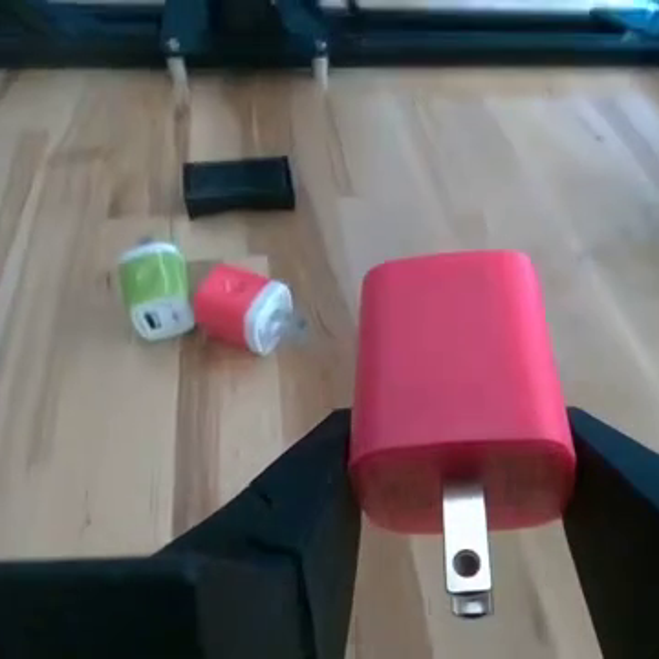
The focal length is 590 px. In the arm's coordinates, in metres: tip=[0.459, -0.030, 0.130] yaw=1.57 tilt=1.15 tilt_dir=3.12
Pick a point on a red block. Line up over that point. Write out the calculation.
Red block: pixel (458, 376)
Going straight down, the gripper lands at: (468, 429)
Gap right in the image: about -0.005 m
Gap up in the image: about -0.012 m (measured parallel to the ground, though from here the point appears above the landing spot)
Image right, in the arm's axes = (cos(yaw), sin(yaw)) = (cos(1.57), sin(1.57)) = (0.001, 1.000)
Image up, in the arm's axes = (-sin(yaw), cos(yaw)) = (-1.000, 0.001)
Move = gap right * image right + gap up * image up = -0.005 * (0.001, 1.000) + (-0.012) * (-1.000, 0.001) = (0.012, -0.005) m
Target = tip + move = (0.459, -0.030) + (0.012, -0.005) = (0.471, -0.035) m
Distance to move = sqrt(0.012^2 + (-0.005)^2) = 0.013 m
Already lined up (within 0.02 m)? 0.013 < 0.02, so yes
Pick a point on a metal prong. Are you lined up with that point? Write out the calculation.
Metal prong: pixel (464, 540)
Going straight down, the gripper lands at: (468, 429)
Gap right in the image: about -0.004 m
Gap up in the image: about -0.030 m
Image right, in the arm's axes = (cos(yaw), sin(yaw)) = (cos(1.57), sin(1.57)) = (0.001, 1.000)
Image up, in the arm's axes = (-sin(yaw), cos(yaw)) = (-1.000, 0.001)
Move = gap right * image right + gap up * image up = -0.004 * (0.001, 1.000) + (-0.030) * (-1.000, 0.001) = (0.030, -0.004) m
Target = tip + move = (0.459, -0.030) + (0.030, -0.004) = (0.489, -0.034) m
Distance to move = sqrt(0.030^2 + (-0.004)^2) = 0.030 m
Lined up (within 0.02 m)? 0.030 >= 0.02, so no
